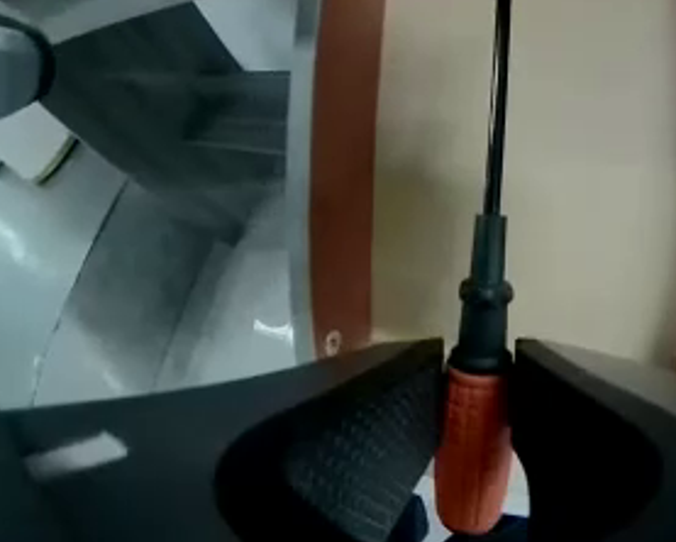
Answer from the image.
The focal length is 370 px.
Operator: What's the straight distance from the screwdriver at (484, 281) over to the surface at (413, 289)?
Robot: around 10.2cm
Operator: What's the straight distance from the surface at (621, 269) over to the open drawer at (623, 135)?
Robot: around 6.6cm
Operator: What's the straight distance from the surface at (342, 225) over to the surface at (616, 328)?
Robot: around 14.6cm
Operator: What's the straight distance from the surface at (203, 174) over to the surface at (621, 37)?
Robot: around 86.7cm
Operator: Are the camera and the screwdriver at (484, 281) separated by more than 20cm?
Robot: nope
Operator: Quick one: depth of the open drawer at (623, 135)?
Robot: around 12.1cm
